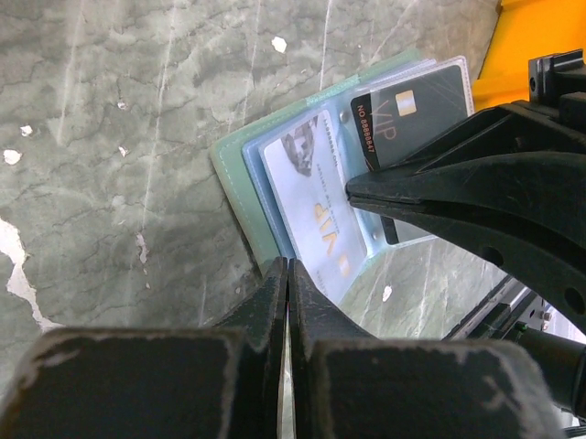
what depth is point (99,290) at
(in meters) Reply in plain English. That's 0.123 meters.
what depth is the black card @ (412,110) at
(in meters) Reply in plain English. That's 0.178 meters.
what depth is the white card @ (316,196) at
(in meters) Reply in plain English. That's 0.168 meters.
what depth is the holder @ (233,174) at
(in meters) Reply in plain English. That's 0.143 meters.
